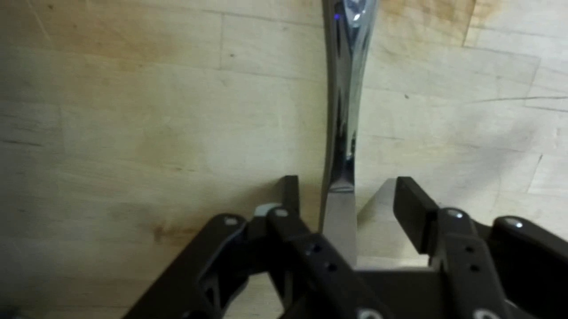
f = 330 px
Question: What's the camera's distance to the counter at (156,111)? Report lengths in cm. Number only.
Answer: 15.0

